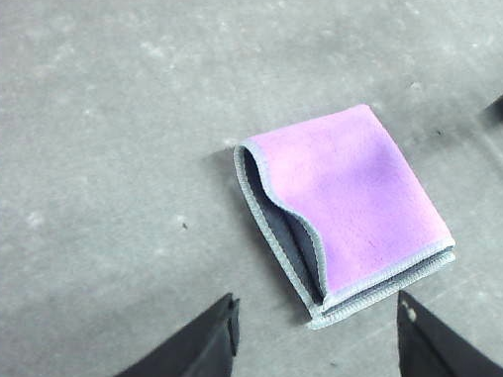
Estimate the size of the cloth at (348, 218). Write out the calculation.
Actual span: about 13.3 cm
Opposite edges: (299, 124), (389, 295)
Apparent span = sqrt((389 - 299)^2 + (295 - 124)^2) = 193 px
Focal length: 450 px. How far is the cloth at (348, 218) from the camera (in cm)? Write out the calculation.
Depth = focal length * actual span / apparent span = 450 * 13.3 / 193 = 31.0 cm
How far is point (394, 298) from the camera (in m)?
0.299
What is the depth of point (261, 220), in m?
0.293
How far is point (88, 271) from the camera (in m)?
0.254
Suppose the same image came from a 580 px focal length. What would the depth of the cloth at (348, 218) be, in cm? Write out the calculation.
Depth = focal length * actual span / apparent span = 580 * 13.3 / 193 = 40.0 cm
